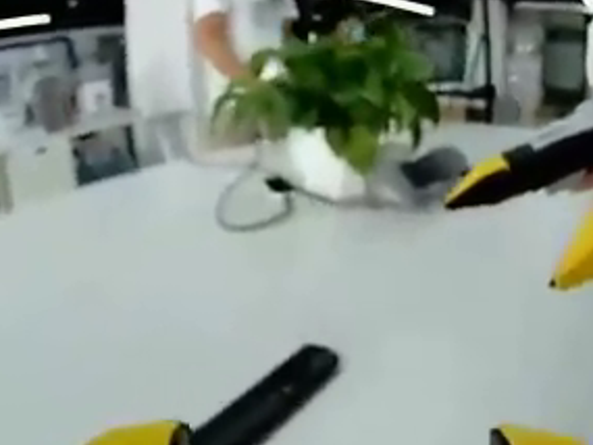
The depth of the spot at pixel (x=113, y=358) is 0.379 metres.
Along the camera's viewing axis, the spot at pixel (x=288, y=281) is 0.504 metres out.
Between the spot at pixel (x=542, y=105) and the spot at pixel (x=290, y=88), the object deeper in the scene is the spot at pixel (x=542, y=105).
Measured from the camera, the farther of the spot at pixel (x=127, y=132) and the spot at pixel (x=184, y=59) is the spot at pixel (x=127, y=132).
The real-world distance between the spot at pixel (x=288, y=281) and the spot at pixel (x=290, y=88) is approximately 0.341 metres.
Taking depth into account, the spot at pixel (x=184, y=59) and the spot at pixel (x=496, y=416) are 2.887 metres apart.
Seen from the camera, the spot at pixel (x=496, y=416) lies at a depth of 0.271 metres.
